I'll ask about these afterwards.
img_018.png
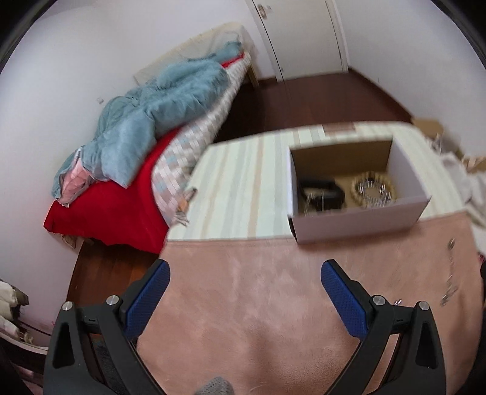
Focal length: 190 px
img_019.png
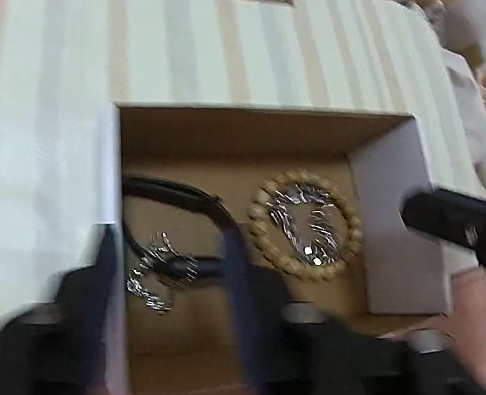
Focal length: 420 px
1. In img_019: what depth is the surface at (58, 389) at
6.7 centimeters
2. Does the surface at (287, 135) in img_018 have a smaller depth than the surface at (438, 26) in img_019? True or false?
true
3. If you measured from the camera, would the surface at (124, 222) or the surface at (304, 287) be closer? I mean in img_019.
the surface at (124, 222)
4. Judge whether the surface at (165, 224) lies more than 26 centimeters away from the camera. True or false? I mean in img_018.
true
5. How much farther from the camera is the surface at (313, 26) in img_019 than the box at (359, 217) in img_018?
13.0 centimeters
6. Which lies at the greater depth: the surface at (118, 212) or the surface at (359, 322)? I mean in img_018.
the surface at (118, 212)
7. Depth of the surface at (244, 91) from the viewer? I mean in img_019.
27.1 centimeters
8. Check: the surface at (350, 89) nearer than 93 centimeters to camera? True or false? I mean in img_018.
false
